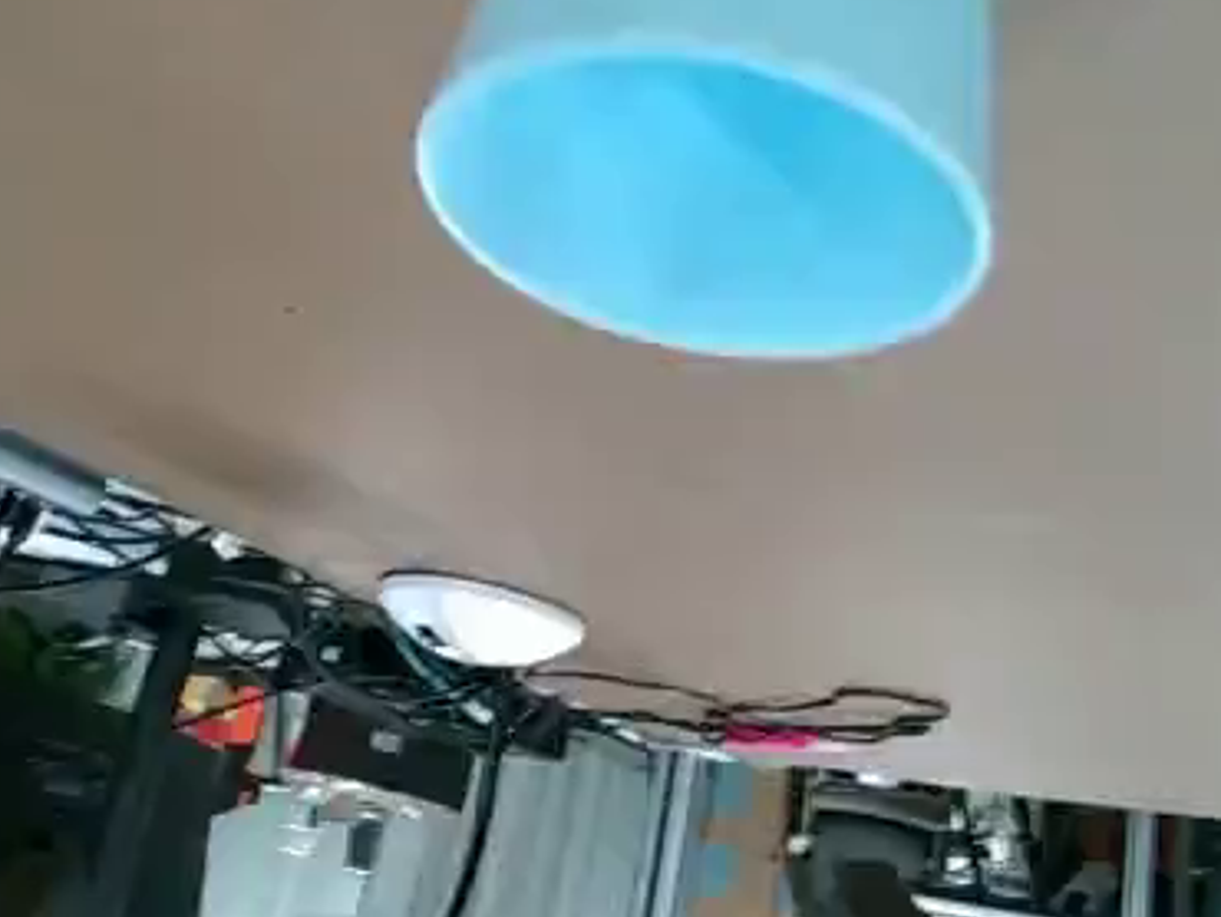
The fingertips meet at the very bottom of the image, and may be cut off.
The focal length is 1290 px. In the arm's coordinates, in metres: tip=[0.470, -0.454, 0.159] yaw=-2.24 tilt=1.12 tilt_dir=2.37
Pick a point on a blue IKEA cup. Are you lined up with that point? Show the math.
Blue IKEA cup: pixel (707, 120)
Spot straight below the gripper: (640, 96)
Gap right in the picture ~ 0.011 m
Gap up in the picture ~ -0.006 m
Picture right, in the arm's axes = (cos(yaw), sin(yaw)) = (cos(-2.24), sin(-2.24)) = (-0.620, -0.784)
Picture up, in the arm's axes = (-sin(yaw), cos(yaw)) = (0.784, -0.620)
Move = gap right * picture right + gap up * picture up = 0.011 * (-0.620, -0.784) + (-0.006) * (0.784, -0.620) = (-0.012, -0.005) m
New position = tip + move = (0.470, -0.454) + (-0.012, -0.005) = (0.458, -0.459) m
Length of the move = sqrt((-0.012)**2 + (-0.005)**2) = 0.013 m
Lined up (within 0.02 m)? 0.013 < 0.02, so yes
